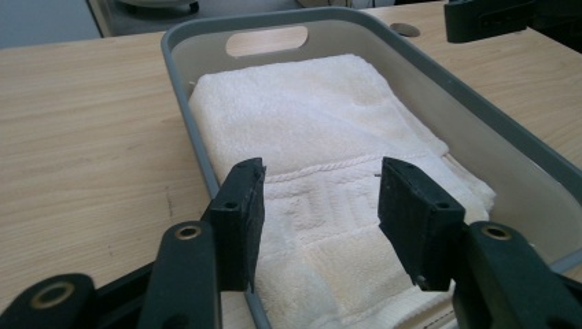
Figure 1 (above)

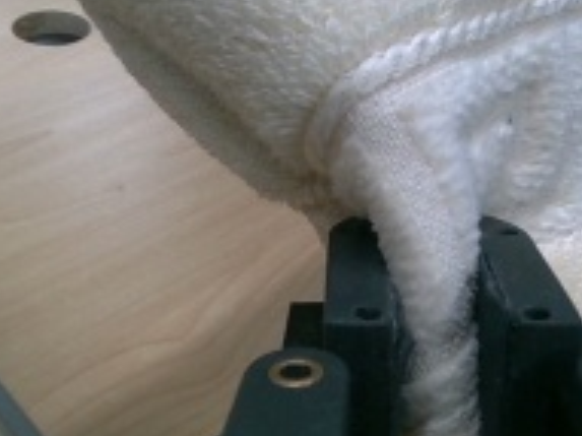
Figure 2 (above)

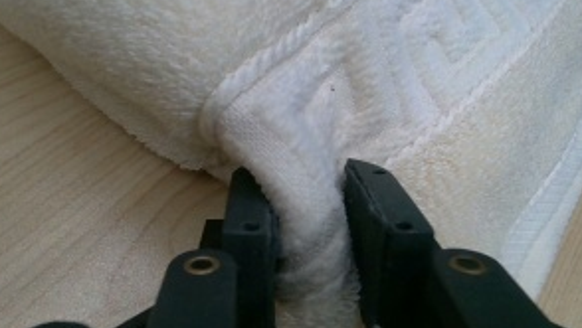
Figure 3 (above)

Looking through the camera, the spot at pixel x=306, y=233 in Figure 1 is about 16.3 cm away.
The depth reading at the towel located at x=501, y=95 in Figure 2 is 10.1 cm.
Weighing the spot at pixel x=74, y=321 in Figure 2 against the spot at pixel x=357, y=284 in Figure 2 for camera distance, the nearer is the spot at pixel x=357, y=284 in Figure 2.
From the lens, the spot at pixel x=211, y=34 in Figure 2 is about 9.0 cm away.
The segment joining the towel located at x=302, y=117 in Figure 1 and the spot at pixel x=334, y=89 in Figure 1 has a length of 6.1 cm.
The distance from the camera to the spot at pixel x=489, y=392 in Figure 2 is 8.3 cm.
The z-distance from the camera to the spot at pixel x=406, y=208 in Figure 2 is 9.0 cm.
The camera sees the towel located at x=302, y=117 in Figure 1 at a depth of 20.6 cm.
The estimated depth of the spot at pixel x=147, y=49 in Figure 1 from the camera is 37.0 cm.
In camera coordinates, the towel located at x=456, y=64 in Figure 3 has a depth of 12.0 cm.
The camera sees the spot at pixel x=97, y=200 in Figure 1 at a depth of 22.8 cm.
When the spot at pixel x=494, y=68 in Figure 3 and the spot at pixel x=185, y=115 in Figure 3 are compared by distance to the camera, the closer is the spot at pixel x=185, y=115 in Figure 3.
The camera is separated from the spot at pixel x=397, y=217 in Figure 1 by 9.1 cm.
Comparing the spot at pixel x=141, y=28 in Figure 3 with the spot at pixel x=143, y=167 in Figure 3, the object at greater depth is the spot at pixel x=143, y=167 in Figure 3.
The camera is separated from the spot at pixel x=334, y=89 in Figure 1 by 25.1 cm.
